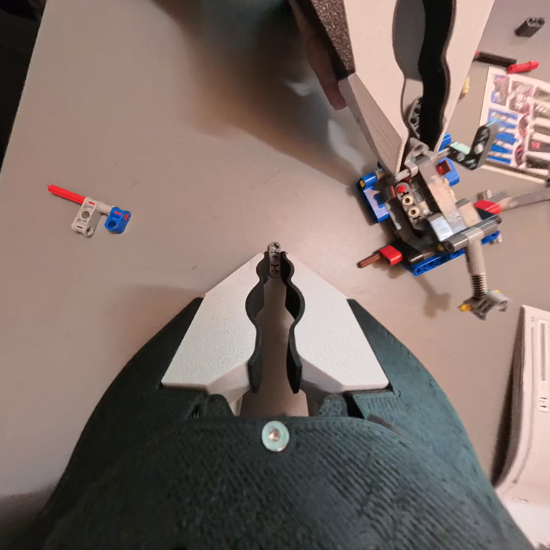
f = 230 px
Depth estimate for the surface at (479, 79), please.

176 mm.

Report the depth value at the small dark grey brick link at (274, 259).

156 mm.

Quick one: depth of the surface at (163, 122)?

153 mm.

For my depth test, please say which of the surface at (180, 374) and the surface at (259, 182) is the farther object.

The surface at (259, 182).

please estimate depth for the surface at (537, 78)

181 mm.

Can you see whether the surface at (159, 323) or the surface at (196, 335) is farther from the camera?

The surface at (159, 323).

